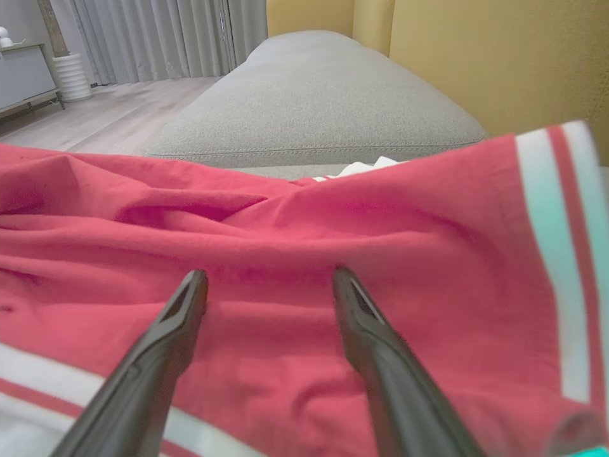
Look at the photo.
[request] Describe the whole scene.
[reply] A red cloth with white stripes lies in front of the gripper on a grey and yellow sofa. Behind it are a pale floor, grey curtains, and part of a grey cabinet next to a white ribbed pot.
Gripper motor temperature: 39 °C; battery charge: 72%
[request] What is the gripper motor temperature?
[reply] It is 39 °C.
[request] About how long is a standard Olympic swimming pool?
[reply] A standard Olympic swimming pool is 50 metres long.
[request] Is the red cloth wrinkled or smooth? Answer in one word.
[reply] Wrinkled
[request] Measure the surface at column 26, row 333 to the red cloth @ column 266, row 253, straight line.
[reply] about 9.3cm
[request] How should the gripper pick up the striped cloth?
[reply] Pinch a raised fold or edge gently and lift it slowly so it doesn't slip or snag.
